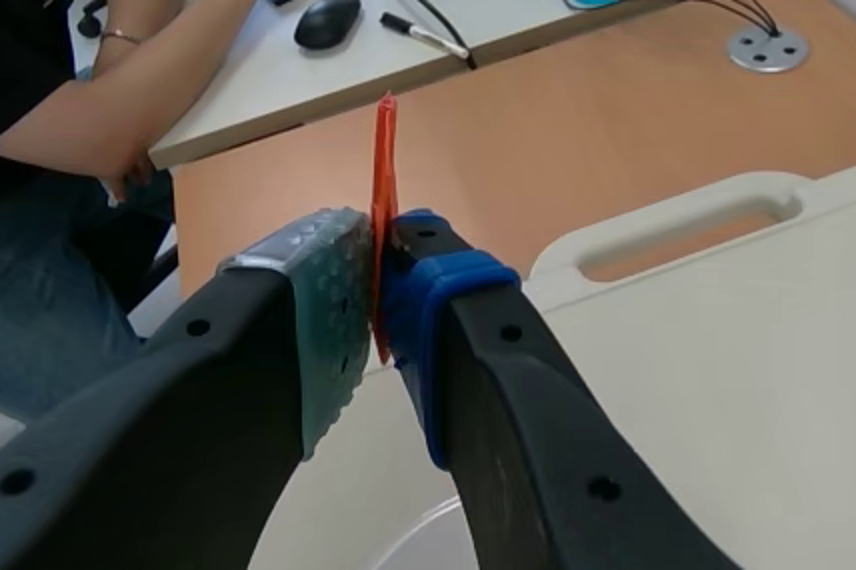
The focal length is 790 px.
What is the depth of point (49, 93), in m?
0.758
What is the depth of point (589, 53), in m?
0.815
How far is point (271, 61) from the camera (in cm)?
88.8
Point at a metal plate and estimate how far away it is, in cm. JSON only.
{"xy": [759, 53], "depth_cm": 76.2}
